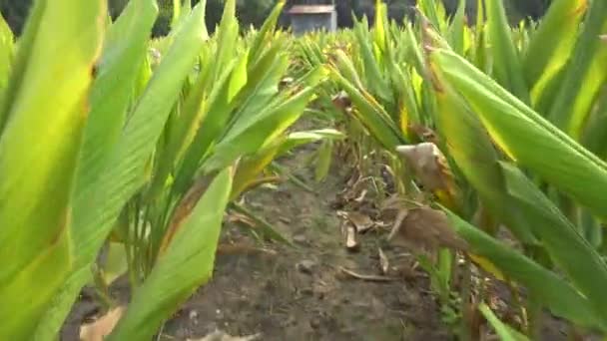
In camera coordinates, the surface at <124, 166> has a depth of 1.48 m.
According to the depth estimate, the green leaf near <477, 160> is 1.92 m from the camera.
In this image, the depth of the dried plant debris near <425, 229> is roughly 1.93 m.
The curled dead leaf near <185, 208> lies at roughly 2.07 m from the camera.
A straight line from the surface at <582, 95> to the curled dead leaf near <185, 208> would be 0.72 m long.
